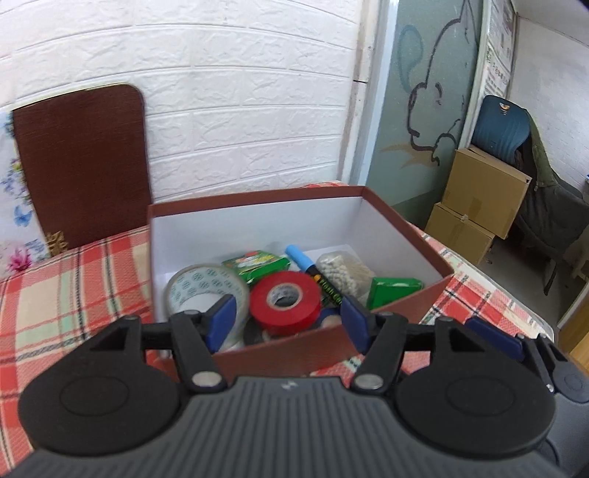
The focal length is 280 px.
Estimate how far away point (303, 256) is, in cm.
31.5
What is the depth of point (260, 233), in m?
0.333
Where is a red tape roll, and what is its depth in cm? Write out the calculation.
Pixel: (295, 288)
Edge pixels: (250, 303), (320, 303)
Size in pixels = 320 - 250 = 70 px
Actual size: about 6.7 cm
Depth = focal length * actual size / size in pixels = 280 * 6.7 / 70 = 26.8 cm
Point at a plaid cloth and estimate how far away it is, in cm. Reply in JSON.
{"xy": [88, 288], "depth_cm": 27.6}
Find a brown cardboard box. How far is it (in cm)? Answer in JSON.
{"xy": [485, 189], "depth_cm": 89.3}
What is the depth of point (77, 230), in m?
0.329
